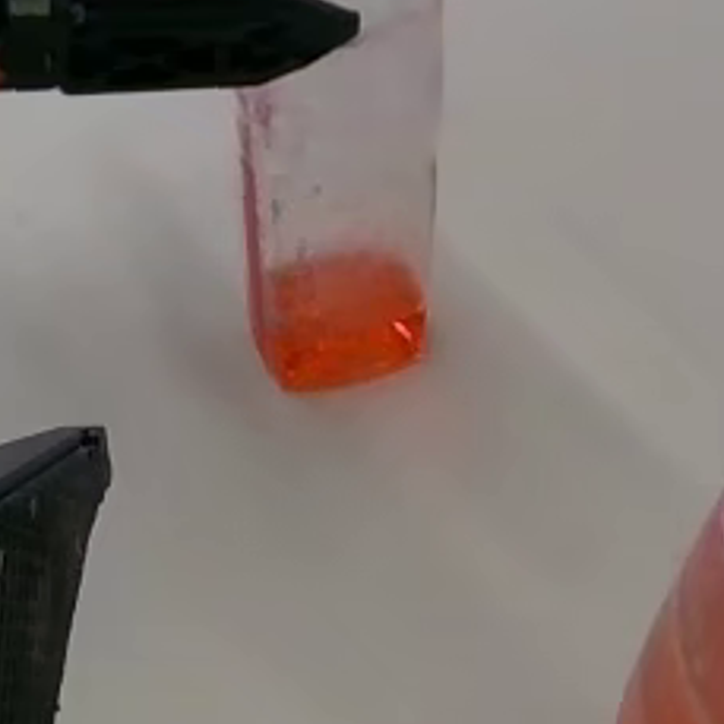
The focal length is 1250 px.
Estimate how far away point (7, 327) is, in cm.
42.9
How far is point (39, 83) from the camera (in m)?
0.32
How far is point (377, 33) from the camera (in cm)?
33.5
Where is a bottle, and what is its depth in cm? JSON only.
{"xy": [333, 128], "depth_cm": 35.2}
